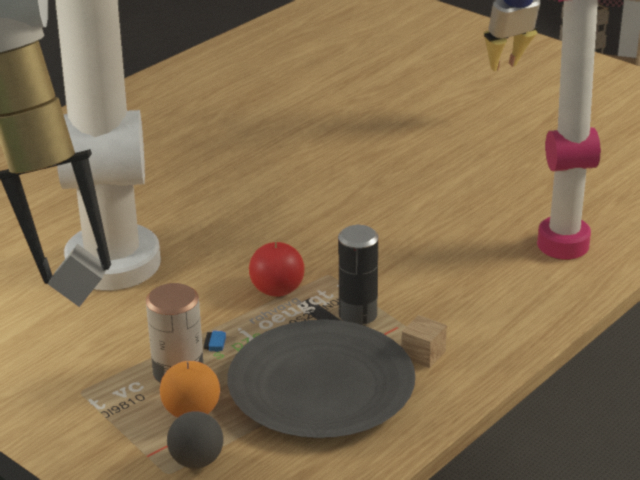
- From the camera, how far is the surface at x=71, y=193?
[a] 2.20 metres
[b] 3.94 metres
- a
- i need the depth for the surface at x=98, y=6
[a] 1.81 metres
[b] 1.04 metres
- a
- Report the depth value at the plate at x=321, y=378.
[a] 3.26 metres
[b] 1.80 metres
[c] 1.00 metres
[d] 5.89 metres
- b
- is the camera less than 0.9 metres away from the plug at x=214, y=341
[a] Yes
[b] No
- b
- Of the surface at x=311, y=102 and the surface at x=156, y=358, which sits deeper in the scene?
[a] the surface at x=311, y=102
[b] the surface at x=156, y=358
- a
